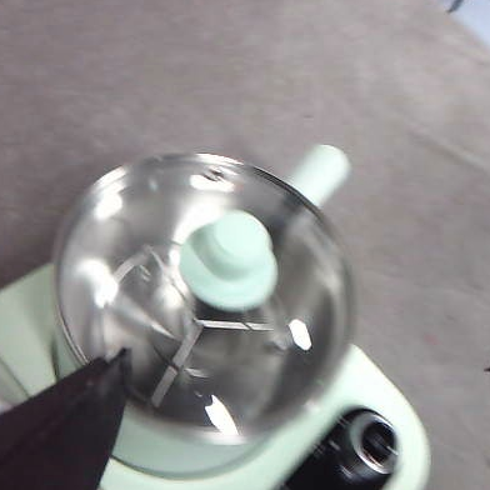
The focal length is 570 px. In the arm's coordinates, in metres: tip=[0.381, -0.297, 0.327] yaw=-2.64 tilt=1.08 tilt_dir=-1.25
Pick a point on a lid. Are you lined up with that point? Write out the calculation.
Lid: pixel (196, 263)
Spot straight below the gripper: below the image
Offset right in the image ≈ -0.021 m
Offset up in the image ≈ 0.104 m
Image right, in the arm's axes = (cos(yaw), sin(yaw)) = (cos(-2.64), sin(-2.64)) = (-0.877, -0.481)
Image up, in the arm's axes = (-sin(yaw), cos(yaw)) = (0.481, -0.877)
Move = offset right * image right + offset up * image up = -0.021 * (-0.877, -0.481) + 0.104 * (0.481, -0.877) = (0.068, -0.081) m
Target = tip + move = (0.381, -0.297) + (0.068, -0.081) = (0.449, -0.378) m
Length of the move = sqrt(0.068^2 + (-0.081)^2) = 0.106 m
Lined up (within 0.02 m)? 0.106 >= 0.02, so no
